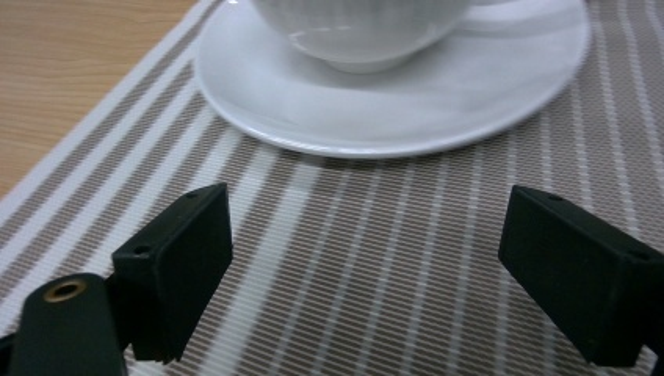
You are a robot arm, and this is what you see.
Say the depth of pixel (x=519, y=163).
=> Roughly 13.4 cm.
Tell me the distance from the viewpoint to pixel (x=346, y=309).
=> Roughly 11.0 cm.
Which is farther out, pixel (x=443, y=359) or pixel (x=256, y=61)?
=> Pixel (x=256, y=61).
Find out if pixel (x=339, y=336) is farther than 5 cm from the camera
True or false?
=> True.
